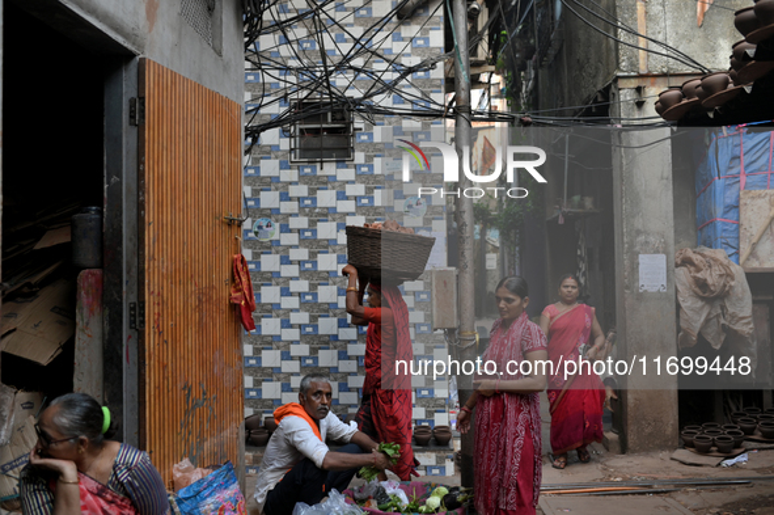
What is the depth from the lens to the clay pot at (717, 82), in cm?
479.3
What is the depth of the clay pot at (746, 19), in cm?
377.3
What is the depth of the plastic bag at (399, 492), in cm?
508.2
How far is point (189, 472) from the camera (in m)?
3.732
